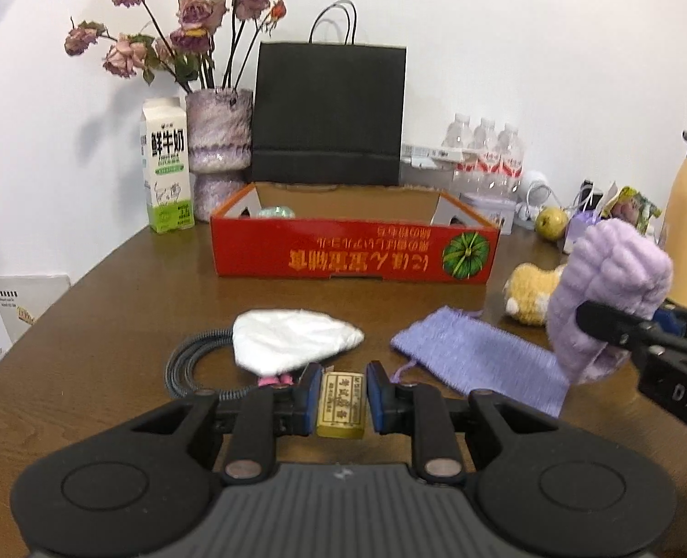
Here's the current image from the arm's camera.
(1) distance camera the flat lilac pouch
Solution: 25 cm
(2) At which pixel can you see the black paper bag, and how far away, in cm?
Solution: <331, 119>, 54 cm
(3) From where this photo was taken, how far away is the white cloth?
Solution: 23 cm
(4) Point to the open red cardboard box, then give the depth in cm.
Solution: <354, 258>, 38 cm
